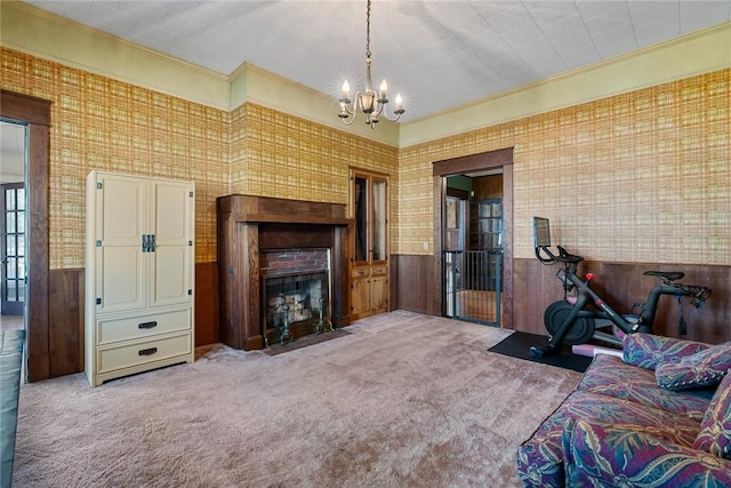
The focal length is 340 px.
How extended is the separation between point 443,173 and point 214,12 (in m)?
3.87

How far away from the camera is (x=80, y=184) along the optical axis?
11.0 ft

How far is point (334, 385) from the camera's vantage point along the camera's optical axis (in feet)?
9.94

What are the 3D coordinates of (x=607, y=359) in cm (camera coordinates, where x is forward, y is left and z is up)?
(241, -172, -82)

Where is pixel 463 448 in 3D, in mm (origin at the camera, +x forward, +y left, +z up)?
(2115, -611, -1279)

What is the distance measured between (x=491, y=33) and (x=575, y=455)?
12.6 feet

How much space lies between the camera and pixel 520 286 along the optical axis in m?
4.85

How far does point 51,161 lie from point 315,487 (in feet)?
12.1

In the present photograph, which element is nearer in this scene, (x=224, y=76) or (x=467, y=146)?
(x=224, y=76)

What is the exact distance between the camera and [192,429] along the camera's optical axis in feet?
7.68

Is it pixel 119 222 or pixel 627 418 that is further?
pixel 119 222

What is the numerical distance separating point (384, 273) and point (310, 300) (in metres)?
1.70

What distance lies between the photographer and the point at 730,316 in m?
3.45

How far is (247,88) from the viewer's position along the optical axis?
4.16 meters

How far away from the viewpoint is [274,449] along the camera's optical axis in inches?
83.2

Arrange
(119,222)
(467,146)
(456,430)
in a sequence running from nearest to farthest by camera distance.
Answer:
(456,430), (119,222), (467,146)

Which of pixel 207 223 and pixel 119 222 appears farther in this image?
pixel 207 223

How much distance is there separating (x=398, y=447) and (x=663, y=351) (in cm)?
183

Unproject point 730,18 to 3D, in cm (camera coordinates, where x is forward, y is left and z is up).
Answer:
(336, -363, 224)

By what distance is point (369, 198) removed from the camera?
19.1ft

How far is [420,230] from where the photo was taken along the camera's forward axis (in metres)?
6.02

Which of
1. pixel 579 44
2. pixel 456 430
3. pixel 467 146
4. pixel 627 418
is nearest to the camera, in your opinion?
pixel 627 418

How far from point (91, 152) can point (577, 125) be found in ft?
18.5
